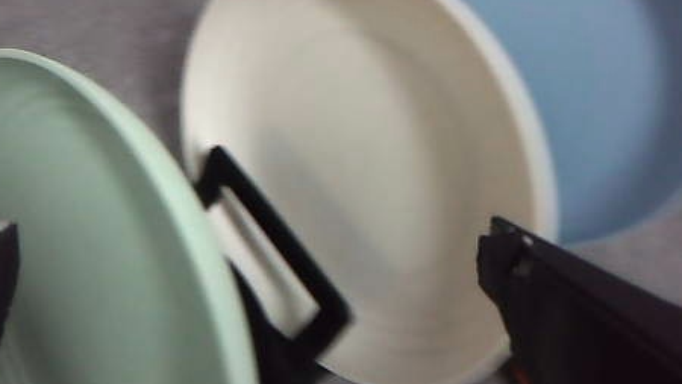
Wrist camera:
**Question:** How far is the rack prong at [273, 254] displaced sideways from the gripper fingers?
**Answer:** right by 0.9 centimetres

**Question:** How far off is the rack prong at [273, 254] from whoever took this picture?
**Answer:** around 35.5 centimetres

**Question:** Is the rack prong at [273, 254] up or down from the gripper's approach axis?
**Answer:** down

